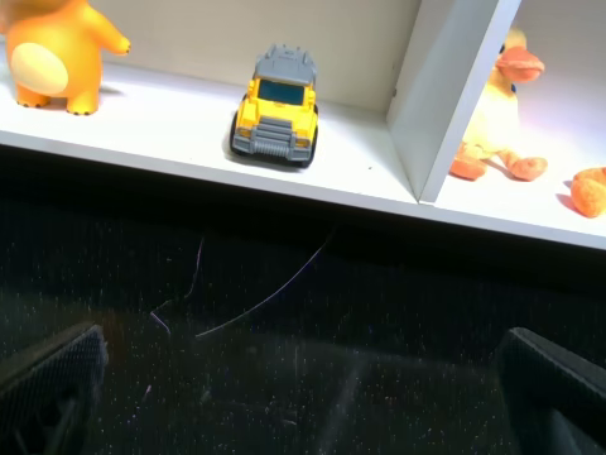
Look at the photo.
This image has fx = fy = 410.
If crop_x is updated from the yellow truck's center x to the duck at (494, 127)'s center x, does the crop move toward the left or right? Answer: right
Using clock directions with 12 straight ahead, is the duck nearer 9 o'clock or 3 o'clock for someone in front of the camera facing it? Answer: 9 o'clock
